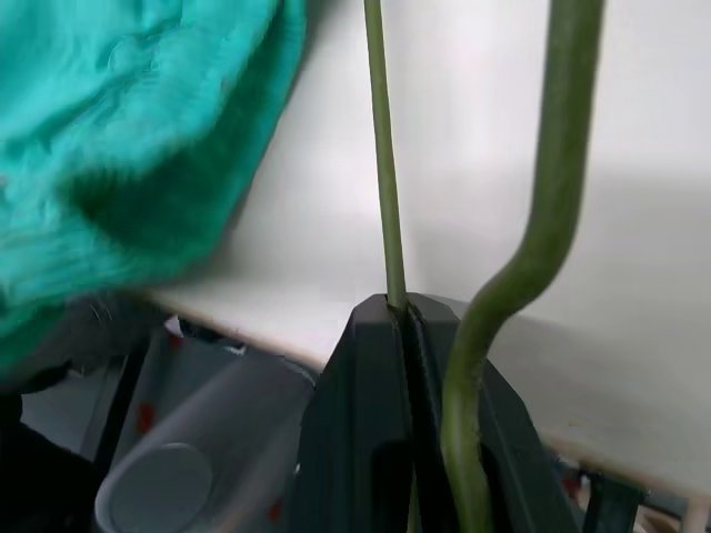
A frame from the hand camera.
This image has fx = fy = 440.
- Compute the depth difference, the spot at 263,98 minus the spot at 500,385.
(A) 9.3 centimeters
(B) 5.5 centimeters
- (B)
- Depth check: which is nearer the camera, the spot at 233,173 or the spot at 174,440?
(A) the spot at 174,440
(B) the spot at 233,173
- (B)
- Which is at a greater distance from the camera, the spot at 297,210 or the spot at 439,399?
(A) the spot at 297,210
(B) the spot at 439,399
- (A)
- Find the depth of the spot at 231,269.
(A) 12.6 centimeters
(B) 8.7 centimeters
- (A)
